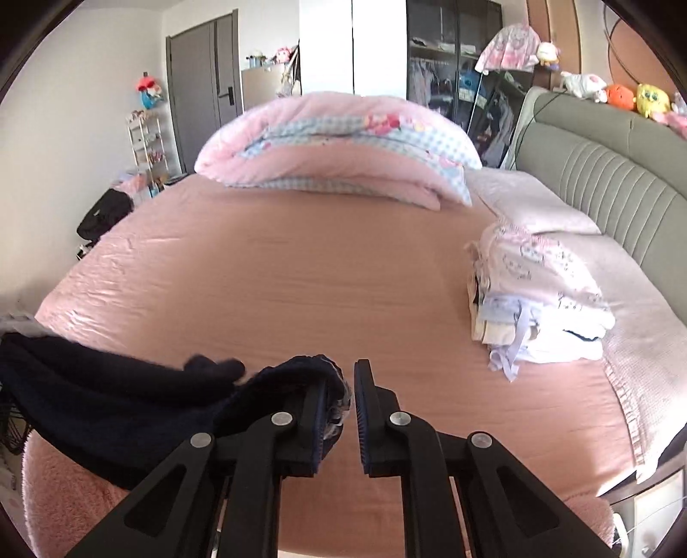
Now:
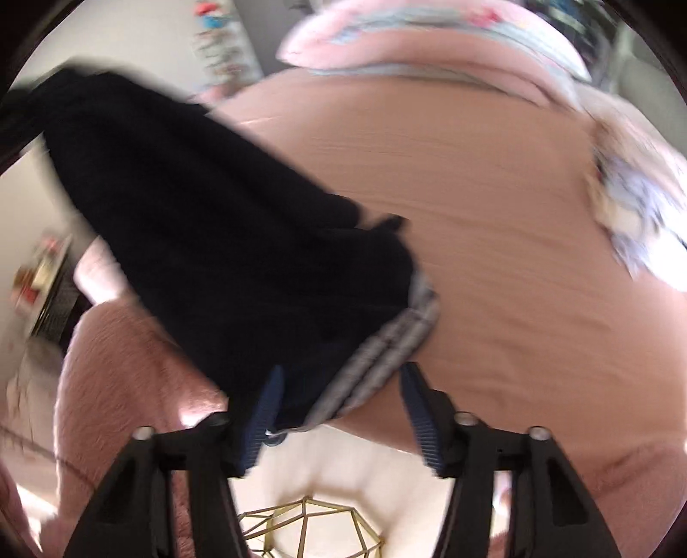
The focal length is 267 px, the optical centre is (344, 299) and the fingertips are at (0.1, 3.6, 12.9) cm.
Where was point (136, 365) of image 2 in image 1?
[86, 491]
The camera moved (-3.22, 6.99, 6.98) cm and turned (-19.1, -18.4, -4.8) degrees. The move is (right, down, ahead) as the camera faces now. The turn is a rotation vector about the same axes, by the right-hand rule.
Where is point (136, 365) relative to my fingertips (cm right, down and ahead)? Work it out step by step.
Match in image 1: (86, 491)
Lens distortion: too large to triangulate
Depth by eye ≈ 23.0 cm
Right of the camera ≈ -23.9 cm
Down from the camera ≈ 7.6 cm
Offset = (right, down, depth) − fingertips = (-23.9, 7.6, 23.0) − (0.1, 3.6, 12.9) = (-24.0, 4.0, 10.1) cm
Would closing now pinch that exact spot? no
